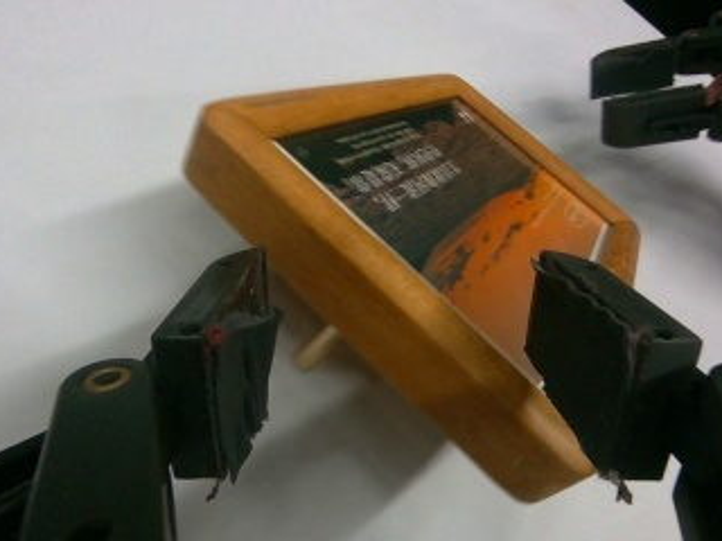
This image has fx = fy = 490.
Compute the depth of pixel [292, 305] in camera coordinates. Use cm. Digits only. 16.3
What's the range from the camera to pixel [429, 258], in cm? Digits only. 12.5
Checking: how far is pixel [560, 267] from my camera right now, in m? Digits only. 0.091
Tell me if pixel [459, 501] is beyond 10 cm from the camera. yes
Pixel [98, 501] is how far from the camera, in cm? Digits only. 4.7
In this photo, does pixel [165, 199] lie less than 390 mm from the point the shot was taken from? yes
